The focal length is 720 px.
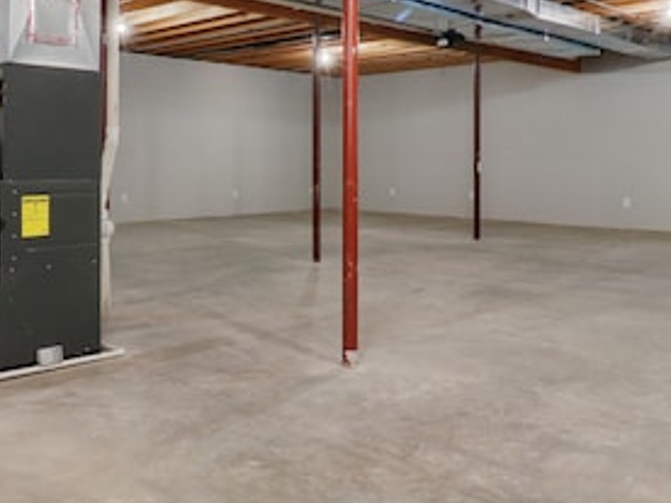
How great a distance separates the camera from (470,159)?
1191 centimetres

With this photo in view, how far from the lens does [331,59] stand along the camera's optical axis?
1103cm

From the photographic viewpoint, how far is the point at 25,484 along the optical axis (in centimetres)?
214

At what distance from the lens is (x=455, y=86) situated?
1205 centimetres

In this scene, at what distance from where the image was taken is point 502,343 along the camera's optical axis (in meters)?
4.15

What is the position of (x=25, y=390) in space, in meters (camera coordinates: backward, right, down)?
(-2.95, -1.33, 0.59)

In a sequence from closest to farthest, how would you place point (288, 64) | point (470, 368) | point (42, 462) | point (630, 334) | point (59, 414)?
point (42, 462) < point (59, 414) < point (470, 368) < point (630, 334) < point (288, 64)

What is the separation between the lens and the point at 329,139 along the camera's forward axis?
13275 millimetres

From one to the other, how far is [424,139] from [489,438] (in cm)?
1012

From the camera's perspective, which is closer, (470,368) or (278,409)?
(278,409)

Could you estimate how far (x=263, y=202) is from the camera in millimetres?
12458

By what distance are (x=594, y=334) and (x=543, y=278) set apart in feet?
6.30

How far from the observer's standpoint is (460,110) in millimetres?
12019

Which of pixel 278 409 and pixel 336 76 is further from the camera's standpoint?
pixel 336 76

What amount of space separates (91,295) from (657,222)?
9.01m

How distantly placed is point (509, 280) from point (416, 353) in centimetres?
250

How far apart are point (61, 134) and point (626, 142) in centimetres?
918

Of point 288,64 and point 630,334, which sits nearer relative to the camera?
point 630,334

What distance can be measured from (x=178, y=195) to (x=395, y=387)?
26.7 ft

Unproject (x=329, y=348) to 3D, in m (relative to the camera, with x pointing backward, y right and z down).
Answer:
(-3.88, -0.06, 0.50)

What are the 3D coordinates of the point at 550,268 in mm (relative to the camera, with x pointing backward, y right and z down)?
(-6912, 1857, 117)

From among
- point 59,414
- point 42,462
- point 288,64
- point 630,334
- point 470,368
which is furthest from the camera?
point 288,64

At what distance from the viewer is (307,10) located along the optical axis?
6392 millimetres
